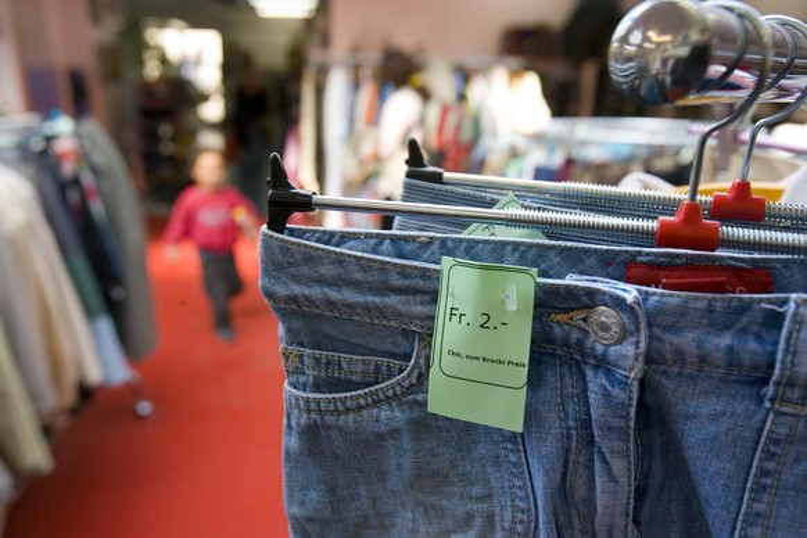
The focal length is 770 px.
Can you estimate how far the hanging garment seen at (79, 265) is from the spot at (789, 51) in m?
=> 2.71 meters
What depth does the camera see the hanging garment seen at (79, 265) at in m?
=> 3.11 meters
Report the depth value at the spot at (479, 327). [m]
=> 1.30 meters
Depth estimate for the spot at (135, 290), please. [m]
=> 3.42 meters
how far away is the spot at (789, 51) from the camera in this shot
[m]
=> 1.26 meters
